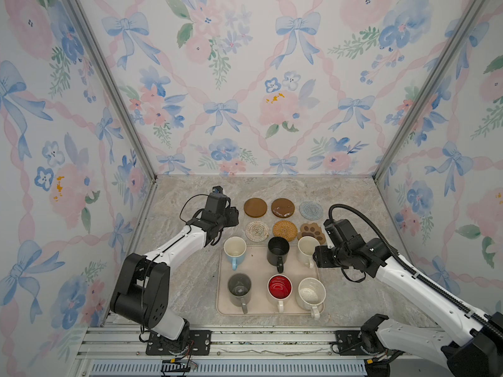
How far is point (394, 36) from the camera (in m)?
0.785
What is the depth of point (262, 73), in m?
0.880
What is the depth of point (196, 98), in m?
0.950
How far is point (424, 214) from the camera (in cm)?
93.1
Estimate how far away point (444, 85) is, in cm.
83.5
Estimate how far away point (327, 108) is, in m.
0.980
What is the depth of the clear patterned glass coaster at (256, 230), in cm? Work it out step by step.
Real span ≈ 9.9 cm
Opposite edges: (245, 230), (268, 230)
Span in the image = 268 − 245 = 23 px
Focal length ≈ 230 px
Depth = focal length × real span / span in the image = 230 × 9.9 / 23 = 99.0 cm
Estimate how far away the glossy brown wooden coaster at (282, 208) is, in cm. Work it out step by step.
Real span ≈ 10.8 cm
Opposite edges: (271, 208), (294, 208)
Span in the image = 294 − 271 = 23 px
Depth = focal length × real span / span in the image = 230 × 10.8 / 23 = 108.0 cm
